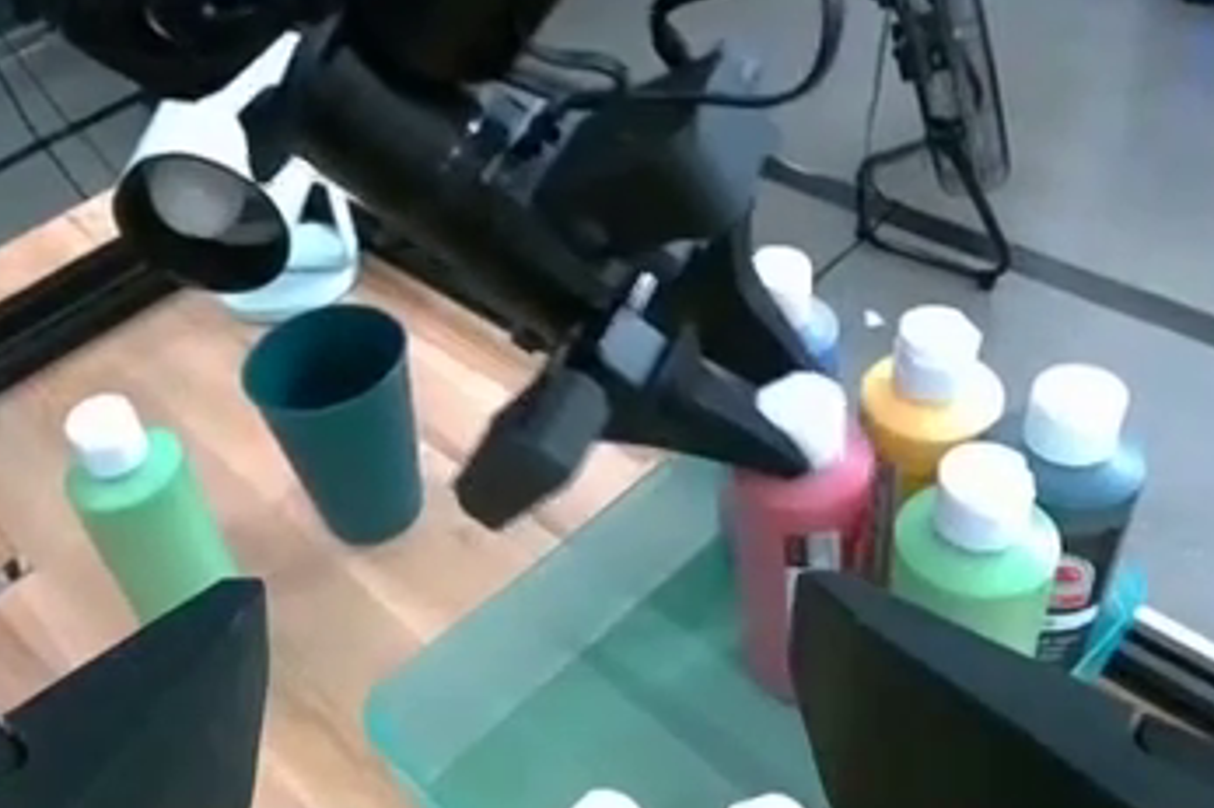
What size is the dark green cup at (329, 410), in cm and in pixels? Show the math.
Actual size ≈ 12.0 cm
Endpoints: (318, 311), (345, 541)
Size in pixels = √((345 - 318)² + (541 - 311)²) = 232 px
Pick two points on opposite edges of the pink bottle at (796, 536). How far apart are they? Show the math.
Actual size ≈ 4.8 cm
Endpoints: (732, 536), (869, 536)
Size in pixels = 869 - 732 = 137 px
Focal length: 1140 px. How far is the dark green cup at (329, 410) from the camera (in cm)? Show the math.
Depth = focal length × actual size / size in pixels = 1140 × 12.0 / 232 = 59.0 cm
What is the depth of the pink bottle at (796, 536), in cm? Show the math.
Depth = focal length × actual size / size in pixels = 1140 × 4.8 / 137 = 39.9 cm
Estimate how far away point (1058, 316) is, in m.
1.856
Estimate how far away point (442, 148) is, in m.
0.342
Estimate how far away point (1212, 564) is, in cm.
145.8
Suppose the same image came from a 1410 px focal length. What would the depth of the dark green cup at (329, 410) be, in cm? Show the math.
Depth = focal length × actual size / size in pixels = 1410 × 12.0 / 232 = 72.9 cm
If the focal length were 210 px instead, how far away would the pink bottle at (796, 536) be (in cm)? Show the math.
Depth = focal length × actual size / size in pixels = 210 × 4.8 / 137 = 7.4 cm
